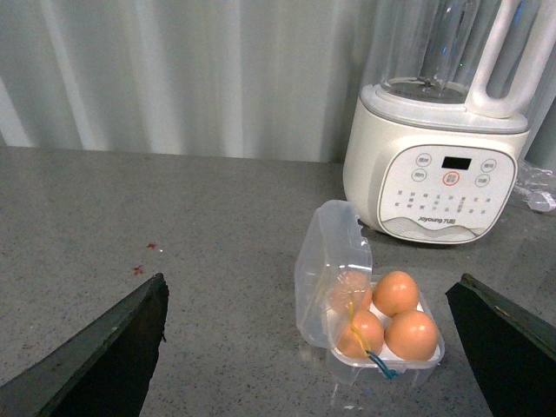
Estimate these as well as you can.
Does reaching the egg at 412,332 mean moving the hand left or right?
right
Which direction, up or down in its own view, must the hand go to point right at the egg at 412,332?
down
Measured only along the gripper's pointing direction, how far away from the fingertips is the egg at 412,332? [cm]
12
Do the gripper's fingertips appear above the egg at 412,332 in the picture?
yes
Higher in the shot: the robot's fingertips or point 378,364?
the robot's fingertips
